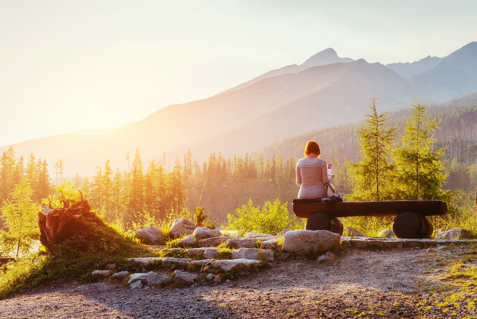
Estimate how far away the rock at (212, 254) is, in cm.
780.1
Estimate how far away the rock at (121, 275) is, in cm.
690.6
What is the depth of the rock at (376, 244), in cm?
801.6
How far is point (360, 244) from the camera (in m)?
8.117
